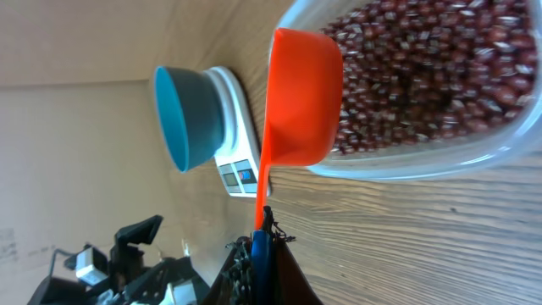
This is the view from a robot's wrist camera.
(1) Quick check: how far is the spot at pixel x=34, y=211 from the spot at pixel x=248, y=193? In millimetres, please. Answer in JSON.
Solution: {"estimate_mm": 912}
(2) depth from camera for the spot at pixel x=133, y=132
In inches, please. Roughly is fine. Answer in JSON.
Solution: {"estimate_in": 43}
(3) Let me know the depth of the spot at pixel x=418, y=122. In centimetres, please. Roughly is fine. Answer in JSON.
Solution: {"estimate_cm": 16}
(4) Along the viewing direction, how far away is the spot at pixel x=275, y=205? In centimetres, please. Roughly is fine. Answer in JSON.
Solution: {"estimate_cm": 41}
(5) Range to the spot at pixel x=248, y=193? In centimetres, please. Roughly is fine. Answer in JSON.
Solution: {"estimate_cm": 45}
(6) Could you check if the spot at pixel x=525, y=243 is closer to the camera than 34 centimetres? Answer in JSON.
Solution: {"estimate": true}
